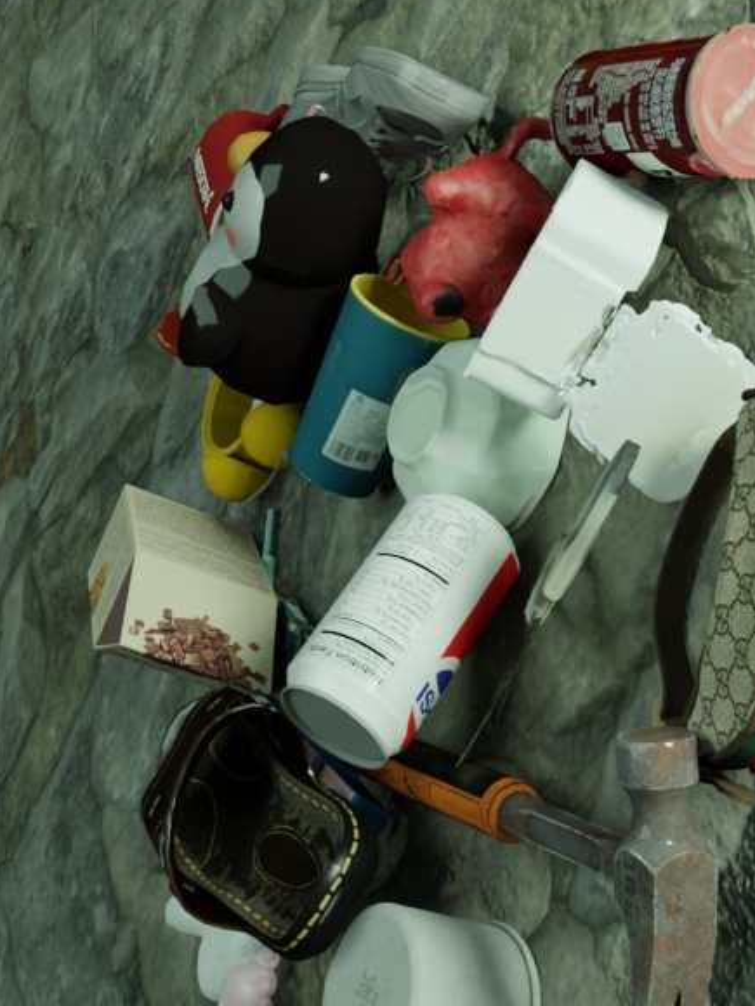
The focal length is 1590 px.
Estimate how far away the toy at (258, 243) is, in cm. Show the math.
Edge pixels: (349, 128), (225, 383)
Real span ≈ 17.7 cm
Span in pixels = √((349 - 225)² + (383 - 128)²) = 284 px
Depth = focal length × real span / span in pixels = 1590 × 17.7 / 284 = 99.1 cm
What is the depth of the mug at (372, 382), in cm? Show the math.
Edge pixels: (410, 291), (304, 479)
Real span ≈ 13.0 cm
Span in pixels = √((410 - 304)² + (479 - 291)²) = 216 px
Depth = focal length × real span / span in pixels = 1590 × 13.0 / 216 = 95.7 cm
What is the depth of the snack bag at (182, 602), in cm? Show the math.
Edge pixels: (87, 570), (278, 626)
Real span ≈ 12.7 cm
Span in pixels = √((278 - 87)² + (626 - 570)²) = 199 px
Depth = focal length × real span / span in pixels = 1590 × 12.7 / 199 = 101.5 cm
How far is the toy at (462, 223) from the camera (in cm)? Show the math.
Edge pixels: (535, 115), (423, 318)
Real span ≈ 13.4 cm
Span in pixels = √((535 - 423)² + (318 - 115)²) = 232 px
Depth = focal length × real span / span in pixels = 1590 × 13.4 / 232 = 91.8 cm
